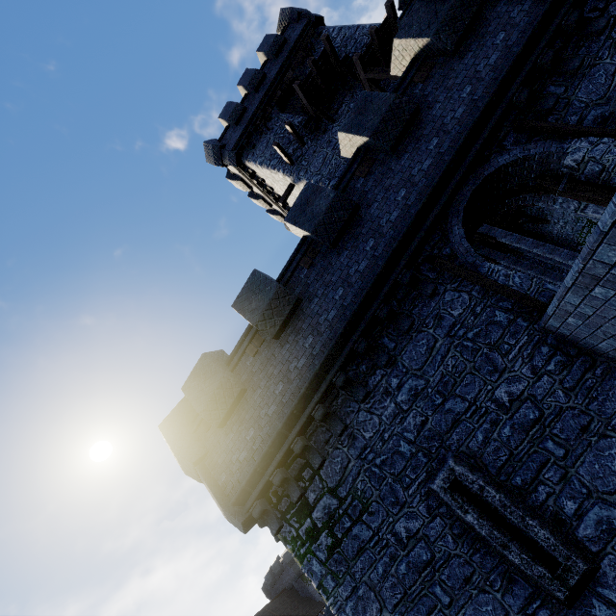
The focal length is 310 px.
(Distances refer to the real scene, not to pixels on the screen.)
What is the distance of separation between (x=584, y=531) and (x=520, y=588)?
4.89 feet

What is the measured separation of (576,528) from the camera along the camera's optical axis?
205 inches

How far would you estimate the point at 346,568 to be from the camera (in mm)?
6793

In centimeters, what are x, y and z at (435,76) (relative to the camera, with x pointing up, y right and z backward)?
(627, 345, -834)

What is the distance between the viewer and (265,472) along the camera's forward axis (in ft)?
26.3

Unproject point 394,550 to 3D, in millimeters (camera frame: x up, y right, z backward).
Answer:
(-5059, 1800, -6438)

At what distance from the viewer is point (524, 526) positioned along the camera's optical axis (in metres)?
5.36

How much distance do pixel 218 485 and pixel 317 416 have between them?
3.51m

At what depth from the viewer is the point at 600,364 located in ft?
18.3

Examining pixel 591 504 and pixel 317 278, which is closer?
pixel 591 504

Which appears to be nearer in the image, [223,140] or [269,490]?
[269,490]

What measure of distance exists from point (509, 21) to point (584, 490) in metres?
10.5

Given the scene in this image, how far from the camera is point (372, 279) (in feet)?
25.2

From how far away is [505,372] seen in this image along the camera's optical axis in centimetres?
626

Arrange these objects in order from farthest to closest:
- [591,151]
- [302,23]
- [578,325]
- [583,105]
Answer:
[302,23]
[583,105]
[591,151]
[578,325]

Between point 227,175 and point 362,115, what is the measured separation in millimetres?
17361

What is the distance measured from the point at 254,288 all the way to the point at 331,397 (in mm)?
3754

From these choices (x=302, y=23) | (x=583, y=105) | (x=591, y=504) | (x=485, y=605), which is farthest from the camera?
(x=302, y=23)

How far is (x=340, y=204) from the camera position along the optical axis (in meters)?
8.34

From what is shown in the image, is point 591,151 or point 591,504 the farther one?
point 591,151

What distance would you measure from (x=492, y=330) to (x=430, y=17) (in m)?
8.48

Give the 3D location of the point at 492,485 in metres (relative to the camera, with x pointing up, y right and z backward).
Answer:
(-3.34, 3.46, -5.79)

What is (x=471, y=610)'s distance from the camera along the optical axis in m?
5.60
